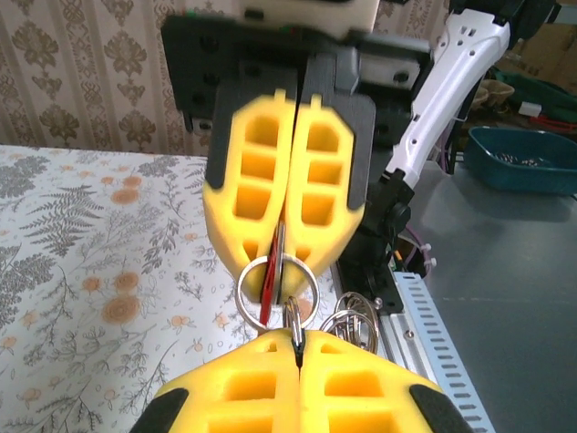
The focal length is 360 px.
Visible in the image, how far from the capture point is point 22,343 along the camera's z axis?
1.175 feet

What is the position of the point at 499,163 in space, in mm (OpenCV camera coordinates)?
(393, -98, 651)

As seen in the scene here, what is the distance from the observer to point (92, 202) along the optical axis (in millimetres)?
536

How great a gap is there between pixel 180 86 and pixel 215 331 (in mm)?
313

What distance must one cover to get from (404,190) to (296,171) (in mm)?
314

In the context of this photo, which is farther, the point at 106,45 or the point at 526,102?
the point at 526,102

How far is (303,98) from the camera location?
11.9cm

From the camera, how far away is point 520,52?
1.262 metres

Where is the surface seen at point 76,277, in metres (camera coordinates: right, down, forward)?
(-0.256, 0.074, 0.427)

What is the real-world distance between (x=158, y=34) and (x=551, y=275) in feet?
2.398

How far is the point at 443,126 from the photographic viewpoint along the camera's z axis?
40.2cm

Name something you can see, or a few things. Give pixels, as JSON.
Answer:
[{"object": "larger silver ring", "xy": [274, 292]}, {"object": "teal bin", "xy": [526, 160]}]

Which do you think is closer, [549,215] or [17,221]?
[17,221]

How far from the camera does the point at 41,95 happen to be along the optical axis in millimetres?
635

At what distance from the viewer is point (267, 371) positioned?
0.071 m

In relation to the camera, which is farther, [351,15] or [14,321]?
[14,321]

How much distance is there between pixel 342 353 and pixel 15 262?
498 millimetres

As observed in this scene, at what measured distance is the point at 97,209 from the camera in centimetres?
52.6
